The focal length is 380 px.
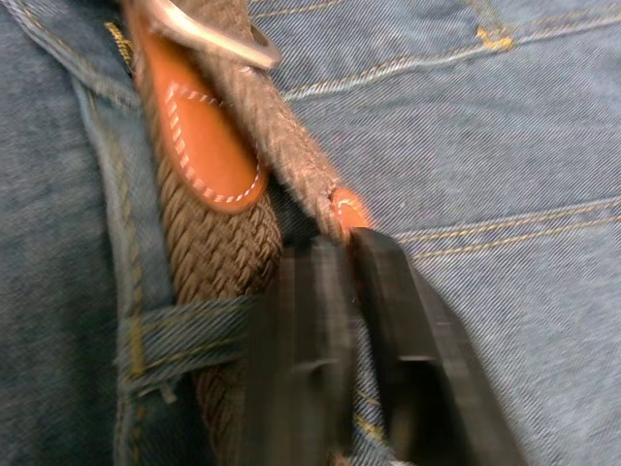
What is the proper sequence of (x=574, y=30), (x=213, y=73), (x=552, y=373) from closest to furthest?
(x=213, y=73) < (x=552, y=373) < (x=574, y=30)

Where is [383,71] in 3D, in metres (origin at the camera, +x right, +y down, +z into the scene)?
(0.025, -0.055, 0.131)

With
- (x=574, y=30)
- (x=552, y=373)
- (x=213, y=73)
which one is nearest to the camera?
(x=213, y=73)

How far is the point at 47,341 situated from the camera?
80 mm

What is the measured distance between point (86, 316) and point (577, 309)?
0.469ft

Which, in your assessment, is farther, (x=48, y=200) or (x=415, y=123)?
(x=415, y=123)

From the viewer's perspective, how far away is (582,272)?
128mm

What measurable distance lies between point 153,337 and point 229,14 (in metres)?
0.08

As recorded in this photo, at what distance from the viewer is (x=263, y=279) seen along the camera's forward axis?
83 mm

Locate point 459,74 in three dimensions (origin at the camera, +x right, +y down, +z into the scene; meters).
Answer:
(0.056, -0.058, 0.142)

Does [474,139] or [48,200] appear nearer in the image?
[48,200]

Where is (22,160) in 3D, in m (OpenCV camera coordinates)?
(-0.069, -0.016, 0.090)

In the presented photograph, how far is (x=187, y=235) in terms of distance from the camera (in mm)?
83

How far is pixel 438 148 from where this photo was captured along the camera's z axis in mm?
128

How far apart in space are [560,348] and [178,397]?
0.11m

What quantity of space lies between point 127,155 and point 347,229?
0.06m

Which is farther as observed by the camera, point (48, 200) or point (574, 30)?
point (574, 30)

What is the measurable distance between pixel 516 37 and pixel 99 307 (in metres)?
0.18

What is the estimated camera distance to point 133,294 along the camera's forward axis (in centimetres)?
8.1

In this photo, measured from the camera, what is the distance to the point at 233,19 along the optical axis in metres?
0.10

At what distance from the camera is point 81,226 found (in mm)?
87

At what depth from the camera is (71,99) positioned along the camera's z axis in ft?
0.32
